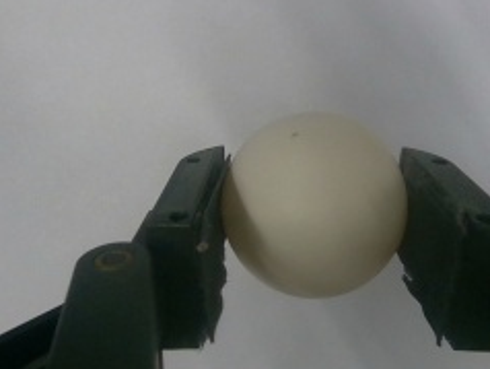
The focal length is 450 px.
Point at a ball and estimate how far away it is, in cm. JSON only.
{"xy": [313, 194], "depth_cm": 7.2}
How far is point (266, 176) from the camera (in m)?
0.08
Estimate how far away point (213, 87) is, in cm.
19.2
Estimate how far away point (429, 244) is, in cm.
7.6
